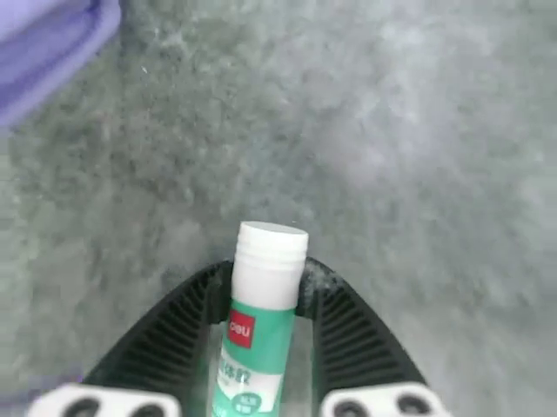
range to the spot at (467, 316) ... 14 cm
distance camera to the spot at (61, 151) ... 14 cm
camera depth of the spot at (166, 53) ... 13 cm
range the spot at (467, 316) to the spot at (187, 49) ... 13 cm
